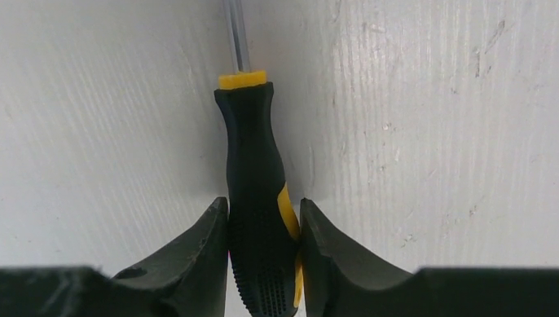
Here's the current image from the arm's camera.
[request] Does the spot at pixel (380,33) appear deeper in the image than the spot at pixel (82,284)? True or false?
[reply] true
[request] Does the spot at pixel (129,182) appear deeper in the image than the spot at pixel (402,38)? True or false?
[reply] true
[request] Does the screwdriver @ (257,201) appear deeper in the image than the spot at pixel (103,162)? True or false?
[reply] false
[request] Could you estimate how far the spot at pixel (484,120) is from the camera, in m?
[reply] 0.143 m
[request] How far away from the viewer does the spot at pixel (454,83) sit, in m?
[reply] 0.136 m
